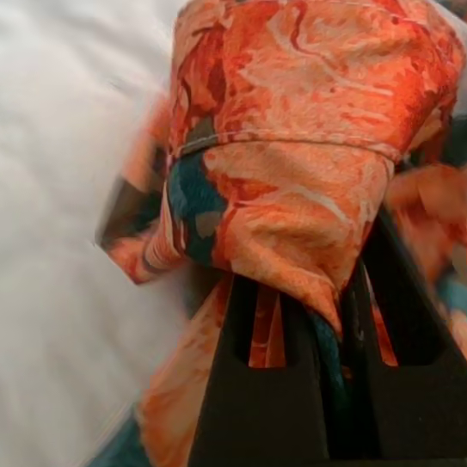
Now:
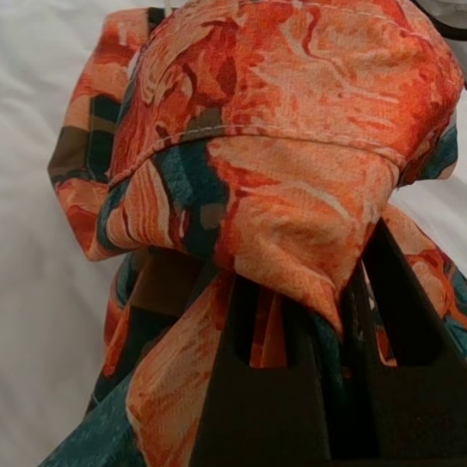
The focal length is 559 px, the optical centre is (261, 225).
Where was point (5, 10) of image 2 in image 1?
out of view
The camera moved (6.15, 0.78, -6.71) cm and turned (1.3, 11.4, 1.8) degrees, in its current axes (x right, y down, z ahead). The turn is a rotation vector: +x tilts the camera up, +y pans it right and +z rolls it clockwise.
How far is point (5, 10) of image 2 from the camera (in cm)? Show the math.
Same point in image 1: out of view, so can't triangulate
Estimated depth ≈ 43.2 cm
